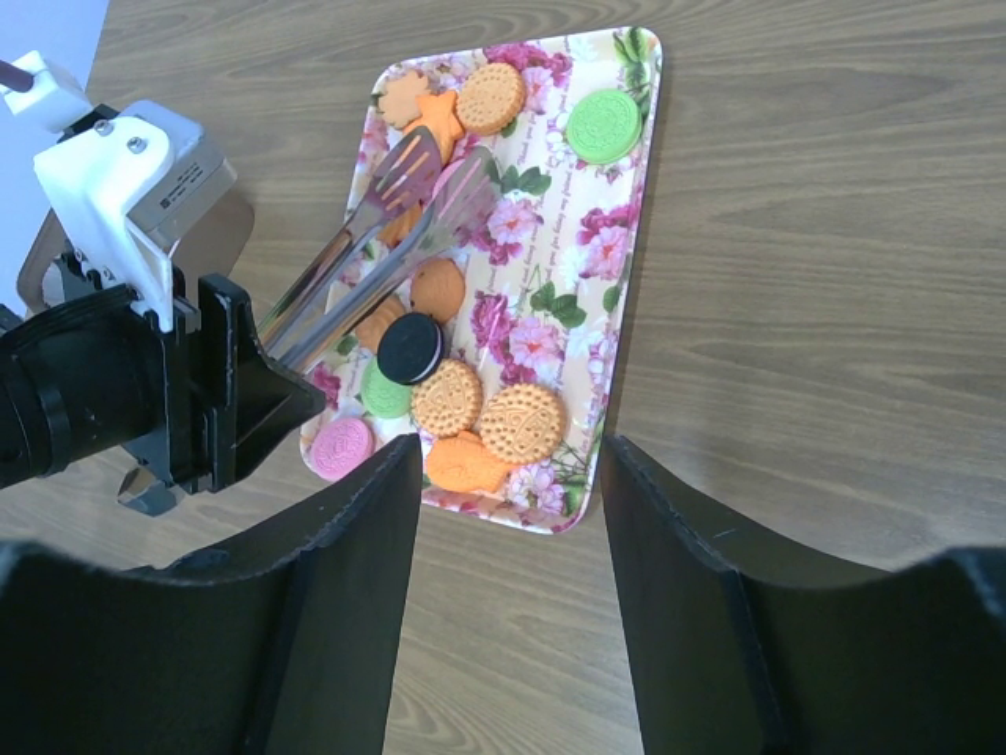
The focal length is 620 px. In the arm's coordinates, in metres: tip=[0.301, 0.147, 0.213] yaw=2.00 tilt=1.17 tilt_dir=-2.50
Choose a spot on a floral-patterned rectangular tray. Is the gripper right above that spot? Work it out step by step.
Floral-patterned rectangular tray: pixel (546, 266)
Where the gripper would land: (679, 491)
Offset right in the image ~ -0.068 m
Offset up in the image ~ 0.135 m
Image right, in the arm's axes = (cos(yaw), sin(yaw)) = (cos(2.00), sin(2.00)) = (-0.416, 0.909)
Image up, in the arm's axes = (-sin(yaw), cos(yaw)) = (-0.909, -0.416)
Move = offset right * image right + offset up * image up = -0.068 * (-0.416, 0.909) + 0.135 * (-0.909, -0.416) = (-0.094, -0.118) m
Target = tip + move = (0.301, 0.147) + (-0.094, -0.118) = (0.207, 0.029) m
Distance to move = sqrt((-0.094)**2 + (-0.118)**2) = 0.151 m
Lined up (within 0.02 m)? 0.151 >= 0.02, so no
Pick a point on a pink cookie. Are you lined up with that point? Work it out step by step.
Pink cookie: pixel (343, 444)
Where the gripper would land: (679, 491)
Offset right in the image ~ -0.213 m
Offset up in the image ~ 0.036 m
Image right, in the arm's axes = (cos(yaw), sin(yaw)) = (cos(2.00), sin(2.00)) = (-0.416, 0.909)
Image up, in the arm's axes = (-sin(yaw), cos(yaw)) = (-0.909, -0.416)
Move = offset right * image right + offset up * image up = -0.213 * (-0.416, 0.909) + 0.036 * (-0.909, -0.416) = (0.056, -0.209) m
Target = tip + move = (0.301, 0.147) + (0.056, -0.209) = (0.357, -0.062) m
Distance to move = sqrt(0.056**2 + (-0.209)**2) = 0.216 m
Lined up (within 0.02 m)? 0.216 >= 0.02, so no
